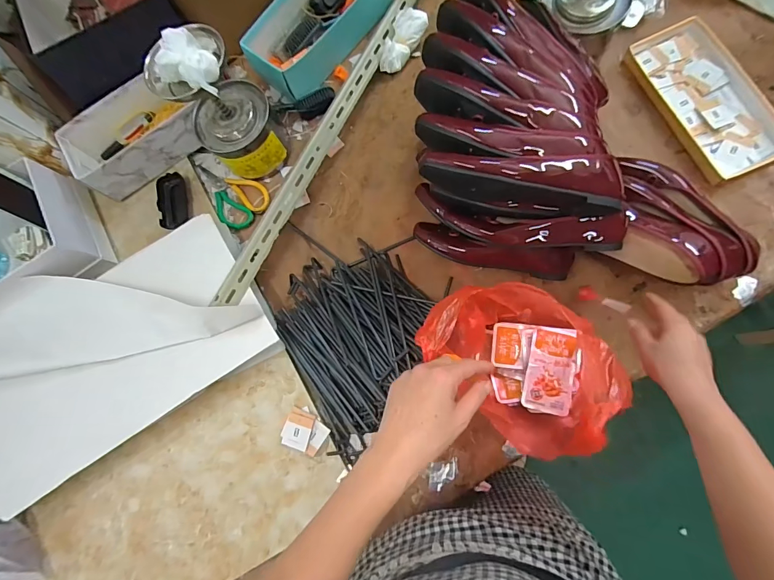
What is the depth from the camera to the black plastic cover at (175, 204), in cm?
73.8
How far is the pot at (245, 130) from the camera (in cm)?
69.2
